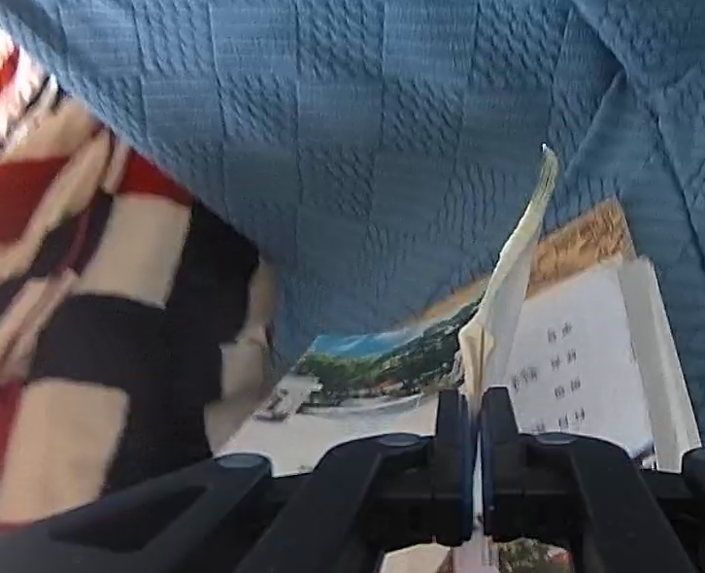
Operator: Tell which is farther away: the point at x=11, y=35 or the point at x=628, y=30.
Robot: It would be the point at x=11, y=35.
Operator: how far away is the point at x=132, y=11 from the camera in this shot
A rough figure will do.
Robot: The camera is 49 cm from the point at x=132, y=11.
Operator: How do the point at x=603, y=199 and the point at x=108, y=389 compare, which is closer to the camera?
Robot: Pretty sure it's the point at x=603, y=199.
